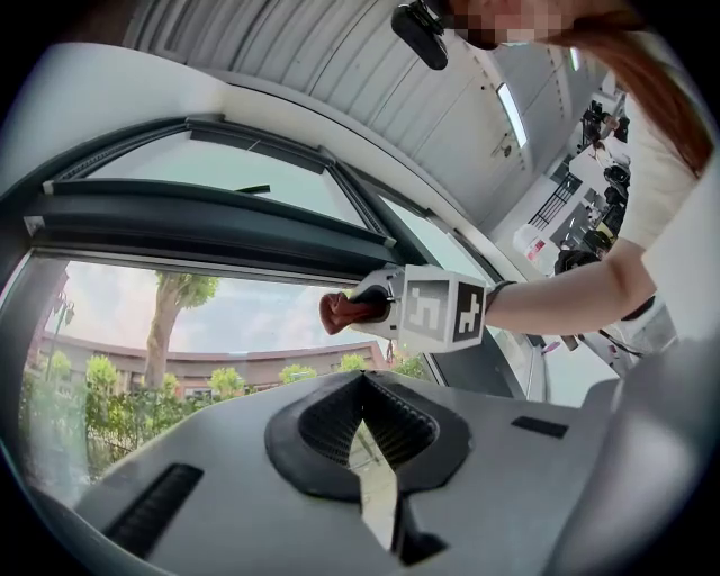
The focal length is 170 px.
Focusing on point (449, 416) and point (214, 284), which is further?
point (214, 284)

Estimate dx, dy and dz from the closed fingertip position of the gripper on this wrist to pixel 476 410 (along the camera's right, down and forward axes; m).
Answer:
(0.040, -0.002, -0.056)

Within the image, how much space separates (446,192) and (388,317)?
2.755m

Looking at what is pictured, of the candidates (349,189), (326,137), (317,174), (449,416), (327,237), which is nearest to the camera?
(449,416)

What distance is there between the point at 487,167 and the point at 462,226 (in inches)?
46.92

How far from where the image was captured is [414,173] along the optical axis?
1788 millimetres

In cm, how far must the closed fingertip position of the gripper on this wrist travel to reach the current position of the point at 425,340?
6.4

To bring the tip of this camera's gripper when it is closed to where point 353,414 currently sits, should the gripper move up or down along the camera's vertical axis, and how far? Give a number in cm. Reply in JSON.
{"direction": "down", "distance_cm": 2.6}

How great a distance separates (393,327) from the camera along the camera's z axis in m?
0.227

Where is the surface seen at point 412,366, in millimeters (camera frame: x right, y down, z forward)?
(115, 178, 356)

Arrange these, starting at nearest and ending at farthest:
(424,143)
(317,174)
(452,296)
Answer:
(452,296), (317,174), (424,143)

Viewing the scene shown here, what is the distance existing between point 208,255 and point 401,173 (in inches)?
82.80

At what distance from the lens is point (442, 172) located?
2.129 metres

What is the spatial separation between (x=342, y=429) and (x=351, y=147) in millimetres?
1924

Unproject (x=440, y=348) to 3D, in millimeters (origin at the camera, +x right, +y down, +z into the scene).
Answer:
(68, 53, 135)

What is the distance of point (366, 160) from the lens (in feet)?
4.950

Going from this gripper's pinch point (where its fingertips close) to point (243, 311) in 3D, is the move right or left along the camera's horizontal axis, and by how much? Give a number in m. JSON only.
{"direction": "left", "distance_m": 0.207}

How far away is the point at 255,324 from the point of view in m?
0.255

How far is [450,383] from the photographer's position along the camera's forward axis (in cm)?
30.5

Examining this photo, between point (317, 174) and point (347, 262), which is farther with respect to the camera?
point (317, 174)

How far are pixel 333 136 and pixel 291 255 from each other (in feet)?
5.351

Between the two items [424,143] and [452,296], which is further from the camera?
[424,143]

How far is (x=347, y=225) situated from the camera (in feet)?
1.176

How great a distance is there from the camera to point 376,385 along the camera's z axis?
0.089 metres

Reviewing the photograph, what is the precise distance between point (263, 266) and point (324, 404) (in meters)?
0.272

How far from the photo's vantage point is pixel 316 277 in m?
0.341

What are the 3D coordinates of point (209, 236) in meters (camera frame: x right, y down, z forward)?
(-0.228, -0.076, 0.201)
